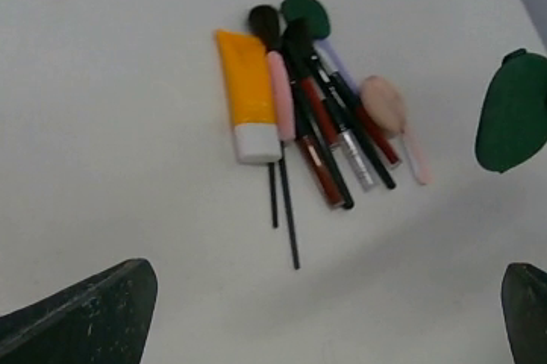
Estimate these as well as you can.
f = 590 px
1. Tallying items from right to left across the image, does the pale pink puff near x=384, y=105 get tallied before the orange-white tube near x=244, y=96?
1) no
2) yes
2)
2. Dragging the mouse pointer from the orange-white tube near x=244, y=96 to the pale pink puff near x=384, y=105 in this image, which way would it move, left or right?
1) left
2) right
2)
